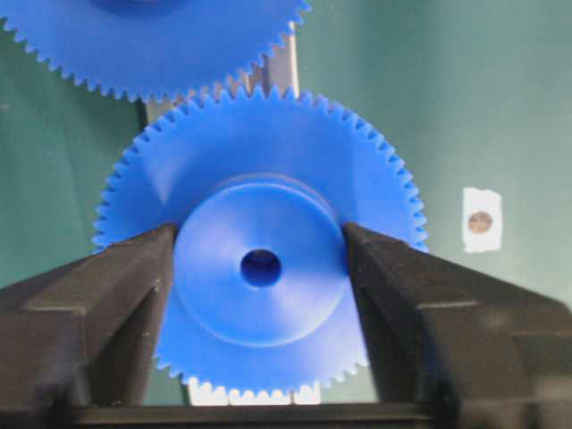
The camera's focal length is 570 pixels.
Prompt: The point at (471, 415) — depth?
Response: 72 mm.

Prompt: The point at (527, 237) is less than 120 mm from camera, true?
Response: No.

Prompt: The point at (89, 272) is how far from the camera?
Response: 118 mm.

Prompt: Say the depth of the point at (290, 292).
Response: 148 mm.

